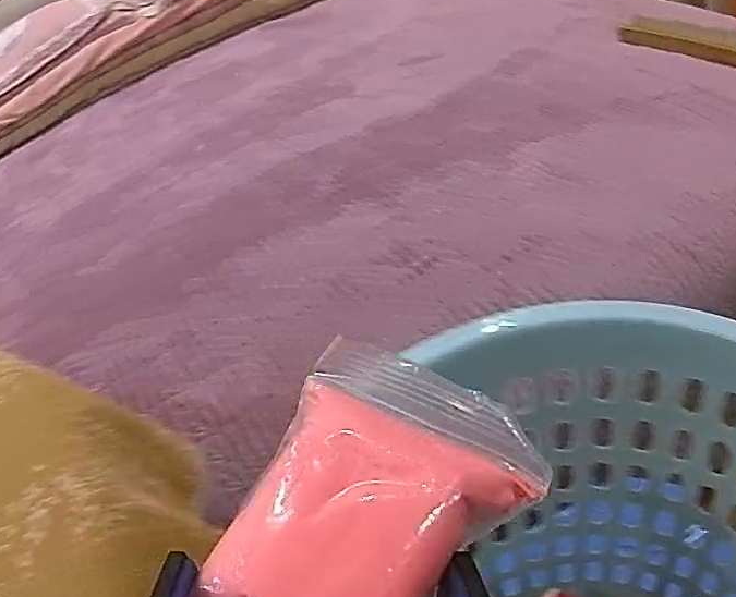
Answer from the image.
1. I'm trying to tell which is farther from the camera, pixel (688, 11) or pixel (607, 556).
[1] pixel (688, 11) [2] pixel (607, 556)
[1]
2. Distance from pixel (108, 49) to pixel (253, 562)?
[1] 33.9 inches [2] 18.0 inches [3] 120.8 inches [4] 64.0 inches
[4]
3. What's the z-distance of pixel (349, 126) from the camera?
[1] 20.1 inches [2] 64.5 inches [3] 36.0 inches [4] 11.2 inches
[3]
